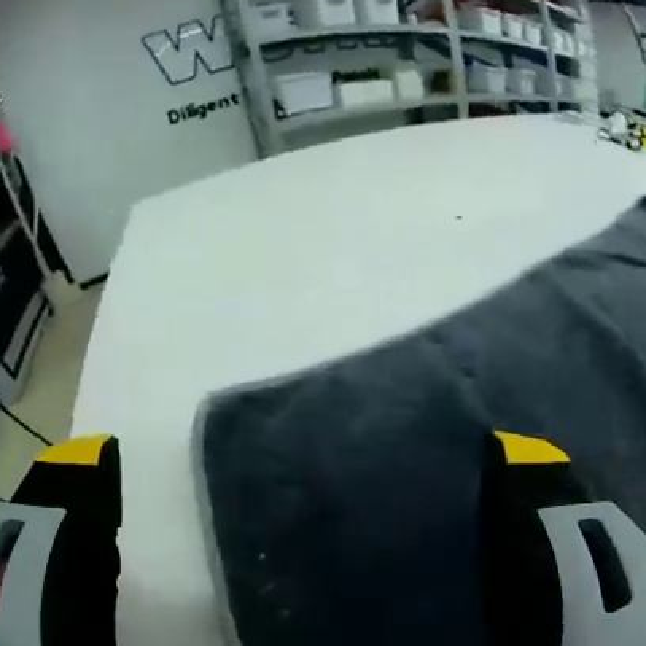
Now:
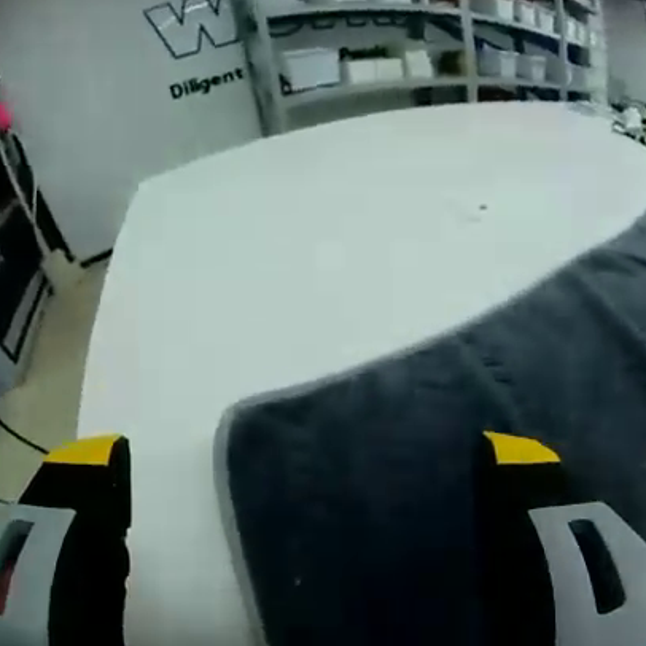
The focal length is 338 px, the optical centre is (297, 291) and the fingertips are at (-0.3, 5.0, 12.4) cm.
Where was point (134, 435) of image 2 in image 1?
[122, 435]
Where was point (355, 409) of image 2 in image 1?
[326, 398]
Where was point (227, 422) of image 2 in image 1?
[203, 412]
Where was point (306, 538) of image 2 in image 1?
[282, 526]
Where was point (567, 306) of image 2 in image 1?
[540, 301]
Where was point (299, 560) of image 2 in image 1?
[276, 550]
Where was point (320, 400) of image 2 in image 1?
[294, 390]
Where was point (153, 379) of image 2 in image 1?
[145, 379]
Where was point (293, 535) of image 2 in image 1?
[270, 523]
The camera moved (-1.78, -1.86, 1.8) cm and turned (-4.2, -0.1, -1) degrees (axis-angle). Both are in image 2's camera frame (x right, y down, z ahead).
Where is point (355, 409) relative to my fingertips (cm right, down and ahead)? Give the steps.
Same point in image 1: (326, 398)
Lens distortion: small
With the camera's turn undone = (326, 398) rotated by (4.2, 0.1, 1) degrees = (324, 372)
Parallax in y = 372 - 409 = -37 px
Pixels from centre = 372 - 291 = 81 px
Depth = (focal length * move down - pixels from centre * move ahead) / parallax = (338 * (-1.86) - 81 * 1.8) / (-37) = (-628.68 - 145.8) / (-37) = -774.48 / (-37) = 20.9 cm
Right of the camera ≈ 3.8 cm
Down from the camera ≈ 7.7 cm
From the fingertips = (right, down, depth) - fingertips = (3.8, 7.7, 20.9) - (-0.3, 5.0, 12.4) = (4.1, 2.7, 8.5) cm
Is that point where the fingertips would close? no
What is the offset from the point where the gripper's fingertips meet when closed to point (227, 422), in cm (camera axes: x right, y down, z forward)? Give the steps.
Same point in image 1: (203, 412)
Lens distortion: small
With the camera's turn undone = (203, 412) rotated by (4.2, 0.1, 1) degrees = (204, 383)
Parallax in y = 383 - 422 = -39 px
Pixels from centre = 383 - 291 = 92 px
Depth = (focal length * move down - pixels from centre * move ahead) / parallax = (338 * (-1.86) - 92 * 1.8) / (-39) = (-628.68 - 165.6) / (-39) = -794.28 / (-39) = 20.4 cm
Right of the camera ≈ -4.5 cm
Down from the camera ≈ 8.5 cm
From the fingertips = (right, down, depth) - fingertips = (-4.5, 8.5, 20.4) - (-0.3, 5.0, 12.4) = (-4.2, 3.5, 8.0) cm
Is that point where the fingertips would close? no
